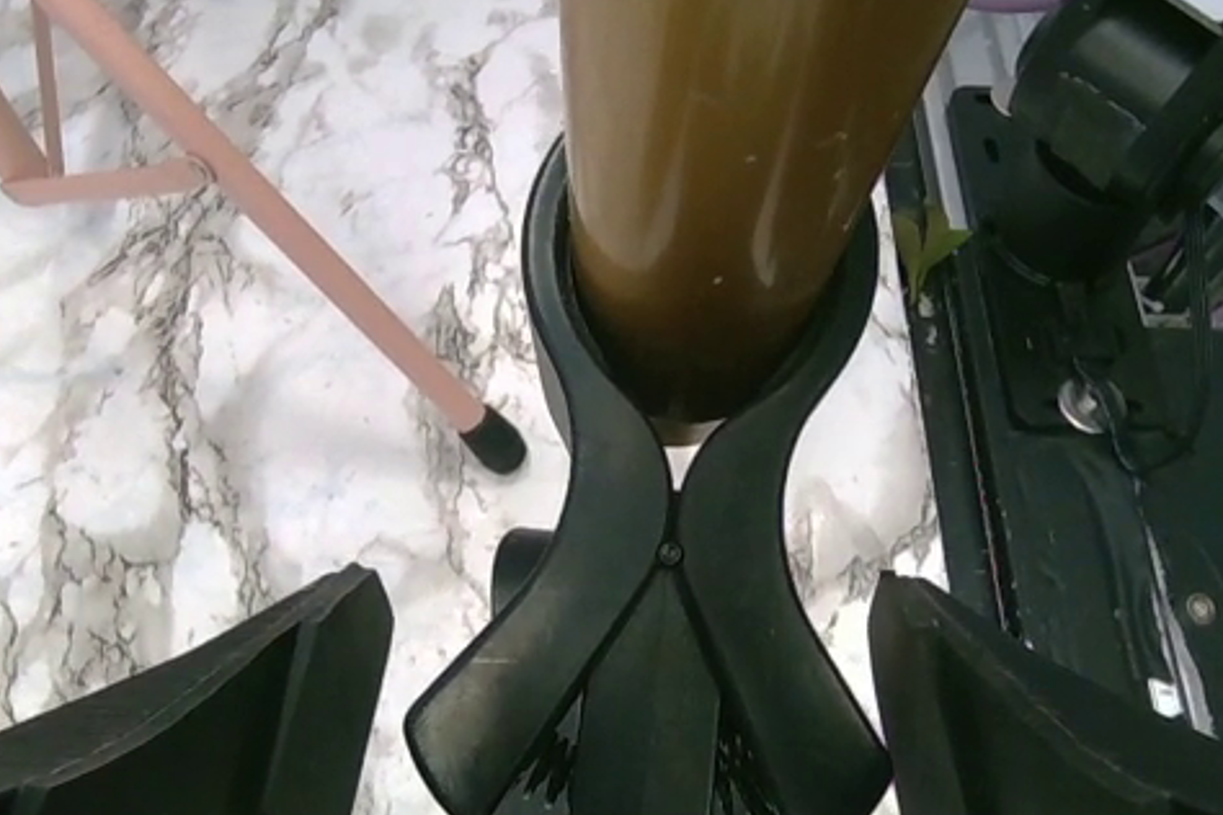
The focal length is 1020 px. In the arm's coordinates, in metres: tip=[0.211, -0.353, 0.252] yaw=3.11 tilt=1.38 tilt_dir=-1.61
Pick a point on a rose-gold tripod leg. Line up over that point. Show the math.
Rose-gold tripod leg: at (109, 55)
Where the gripper would land: (625, 602)
Gap right in the picture: about -0.153 m
Gap up in the picture: about 0.192 m
Picture right, in the arm's axes = (cos(yaw), sin(yaw)) = (cos(3.11), sin(3.11)) = (-1.000, 0.032)
Picture up, in the arm's axes = (-sin(yaw), cos(yaw)) = (-0.032, -1.000)
Move = gap right * picture right + gap up * picture up = -0.153 * (-1.000, 0.032) + 0.192 * (-0.032, -1.000) = (0.147, -0.197) m
Target = tip + move = (0.211, -0.353) + (0.147, -0.197) = (0.358, -0.550) m
Distance to move = sqrt(0.147^2 + (-0.197)^2) = 0.246 m
Lined up before moving (within 0.02 m)? 0.246 >= 0.02, so no
